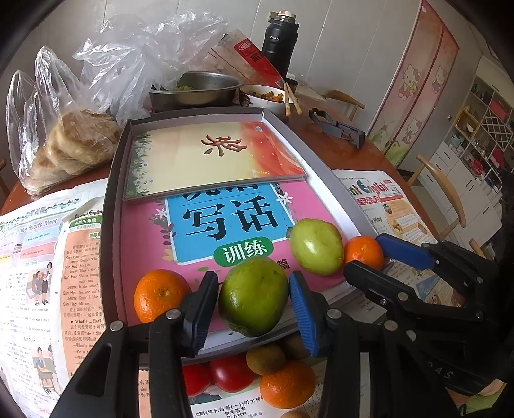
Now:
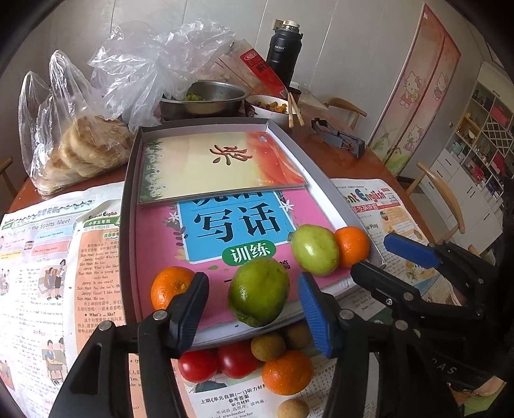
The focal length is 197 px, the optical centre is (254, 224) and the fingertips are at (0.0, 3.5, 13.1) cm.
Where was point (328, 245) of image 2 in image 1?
[331, 240]
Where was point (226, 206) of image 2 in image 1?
[218, 200]
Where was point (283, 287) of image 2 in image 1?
[281, 290]
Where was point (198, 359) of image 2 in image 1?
[188, 372]
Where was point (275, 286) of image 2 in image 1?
[272, 289]
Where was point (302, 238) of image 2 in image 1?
[301, 233]
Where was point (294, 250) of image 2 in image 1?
[293, 248]
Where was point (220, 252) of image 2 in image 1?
[211, 252]
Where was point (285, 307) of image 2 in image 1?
[284, 313]
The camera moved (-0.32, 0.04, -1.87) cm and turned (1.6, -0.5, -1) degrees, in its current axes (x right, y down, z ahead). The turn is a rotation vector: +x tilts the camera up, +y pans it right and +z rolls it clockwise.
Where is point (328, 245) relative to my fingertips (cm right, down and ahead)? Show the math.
Same point in image 1: (331, 240)
Lens distortion: small
Without the rotation = (331, 240) rotated by (-1.6, 0.5, 1) degrees = (333, 247)
Disparity in x = 333 - 328 = 5 px, too small to triangulate
Estimated depth: about 15.6 cm
Right of the camera: about 6.2 cm
Down from the camera: about 1.7 cm
From the fingertips = (right, down, depth) - fingertips = (6.2, 1.7, 15.6) - (0.0, 3.5, 13.1) = (6.2, -1.8, 2.5) cm
If I closed now, would that point be between the fingertips? no
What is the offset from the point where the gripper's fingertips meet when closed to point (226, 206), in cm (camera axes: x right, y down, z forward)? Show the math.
Same point in image 1: (218, 200)
Lens distortion: small
Without the rotation = (218, 200) rotated by (-1.6, 0.5, 1) degrees = (220, 205)
Disparity in x = 220 - 226 = -6 px, too small to triangulate
Estimated depth: about 20.8 cm
Right of the camera = (x - centre x) * depth / focal length = (226 - 254) * 20.8 / 197 = -3.0 cm
Down from the camera = (y - centre y) * depth / focal length = (206 - 224) * 20.8 / 197 = -1.9 cm
From the fingertips = (right, down, depth) - fingertips = (-3.0, -1.9, 20.8) - (0.0, 3.5, 13.1) = (-3.0, -5.4, 7.7) cm
If I closed now, would that point be between the fingertips? no
